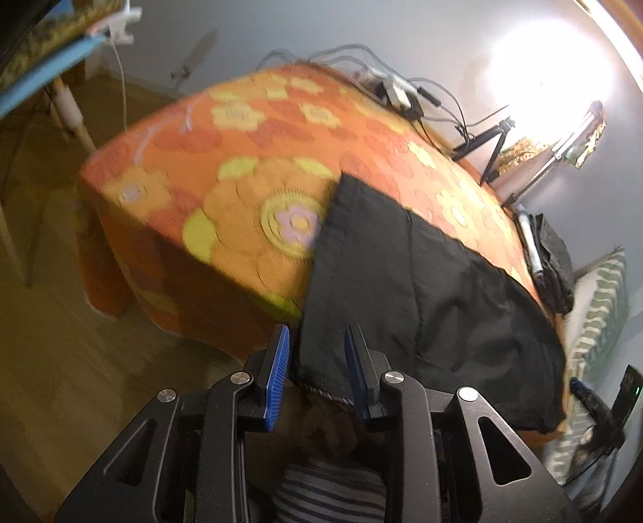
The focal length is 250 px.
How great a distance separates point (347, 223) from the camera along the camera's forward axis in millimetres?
202

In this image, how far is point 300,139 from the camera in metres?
0.248

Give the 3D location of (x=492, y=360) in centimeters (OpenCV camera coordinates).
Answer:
(19.9, 10.6, 21.5)

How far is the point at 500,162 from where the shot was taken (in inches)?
19.85

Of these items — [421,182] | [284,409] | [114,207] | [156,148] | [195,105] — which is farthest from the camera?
[284,409]

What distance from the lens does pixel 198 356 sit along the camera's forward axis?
41.1 centimetres

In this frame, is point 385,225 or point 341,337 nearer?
point 341,337

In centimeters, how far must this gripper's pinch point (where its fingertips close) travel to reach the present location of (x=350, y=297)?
4.6

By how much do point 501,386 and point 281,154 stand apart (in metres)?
0.357

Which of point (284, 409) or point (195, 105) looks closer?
point (195, 105)

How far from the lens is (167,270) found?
0.563 feet

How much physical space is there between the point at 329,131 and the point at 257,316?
0.799ft

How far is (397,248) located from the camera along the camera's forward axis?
21.4 centimetres

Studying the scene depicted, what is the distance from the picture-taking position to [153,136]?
0.172 meters

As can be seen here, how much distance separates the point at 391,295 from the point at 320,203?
9.8 centimetres

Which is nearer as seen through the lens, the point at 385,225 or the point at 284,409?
the point at 385,225

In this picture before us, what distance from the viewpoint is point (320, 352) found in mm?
144

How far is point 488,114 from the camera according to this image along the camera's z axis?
0.443 meters

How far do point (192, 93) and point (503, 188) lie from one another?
3.648 ft

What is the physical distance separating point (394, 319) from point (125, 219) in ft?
0.709

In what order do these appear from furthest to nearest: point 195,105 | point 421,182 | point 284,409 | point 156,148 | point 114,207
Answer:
point 284,409 → point 421,182 → point 195,105 → point 156,148 → point 114,207

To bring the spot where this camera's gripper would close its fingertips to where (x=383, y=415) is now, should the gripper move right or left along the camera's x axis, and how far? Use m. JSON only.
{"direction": "right", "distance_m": 0.020}

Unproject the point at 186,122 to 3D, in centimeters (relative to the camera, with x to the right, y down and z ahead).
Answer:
(-13.4, -14.9, 19.6)

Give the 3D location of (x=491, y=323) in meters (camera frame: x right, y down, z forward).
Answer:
(0.214, 0.069, 0.244)

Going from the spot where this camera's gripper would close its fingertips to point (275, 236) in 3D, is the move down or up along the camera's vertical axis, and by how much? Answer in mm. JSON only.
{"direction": "up", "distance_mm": 56}

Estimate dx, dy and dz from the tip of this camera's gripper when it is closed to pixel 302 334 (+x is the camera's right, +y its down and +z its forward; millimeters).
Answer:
(-9, 6, 15)

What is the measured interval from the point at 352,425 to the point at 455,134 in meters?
0.767
